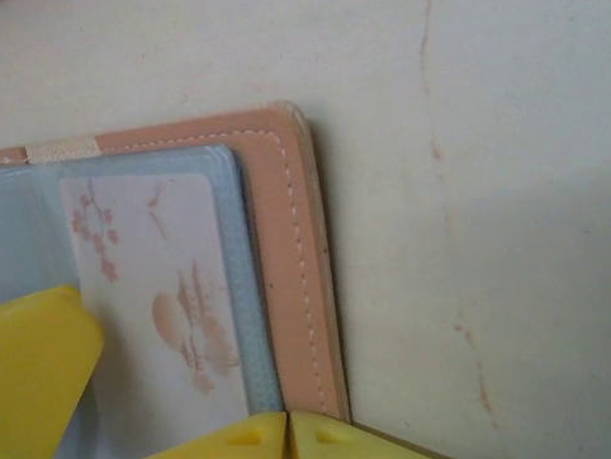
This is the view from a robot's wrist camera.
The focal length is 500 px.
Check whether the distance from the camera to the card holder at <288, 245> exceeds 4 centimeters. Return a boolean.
True
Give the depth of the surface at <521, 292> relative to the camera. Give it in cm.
Around 6.3 centimeters.
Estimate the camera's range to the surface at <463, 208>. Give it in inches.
Around 2.6 inches.
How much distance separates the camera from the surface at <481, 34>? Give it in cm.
Around 6.0 centimeters.
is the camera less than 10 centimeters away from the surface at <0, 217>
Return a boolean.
False
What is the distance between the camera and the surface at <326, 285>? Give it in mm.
Around 78 millimeters.
